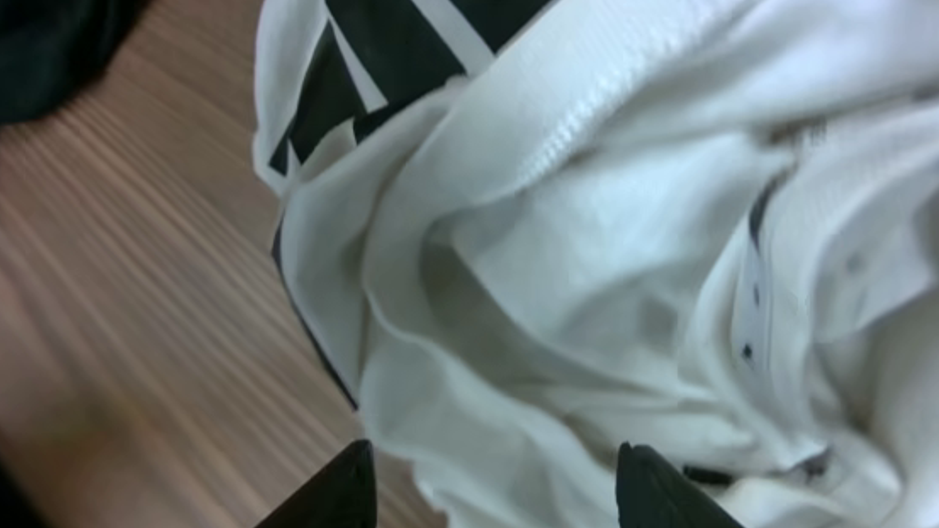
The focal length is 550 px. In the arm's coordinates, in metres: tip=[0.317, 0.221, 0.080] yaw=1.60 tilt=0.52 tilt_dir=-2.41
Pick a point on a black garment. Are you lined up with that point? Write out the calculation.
Black garment: at (56, 11)
Going straight down, the gripper lands at: (599, 371)
Error right in the image ≈ -0.259 m
Error up in the image ≈ 0.149 m
Image right, in the arm's axes = (cos(yaw), sin(yaw)) = (cos(1.60), sin(1.60)) = (-0.029, 1.000)
Image up, in the arm's axes = (-sin(yaw), cos(yaw)) = (-1.000, -0.029)
Move = error right × image right + error up × image up = -0.259 × (-0.029, 1.000) + 0.149 × (-1.000, -0.029) = (-0.141, -0.263) m
New position = tip + move = (0.317, 0.221) + (-0.141, -0.263) = (0.176, -0.042) m
Length of the move = √((-0.141)² + (-0.263)²) = 0.298 m
Lined up (within 0.02 m)? 0.298 ≥ 0.02, so no
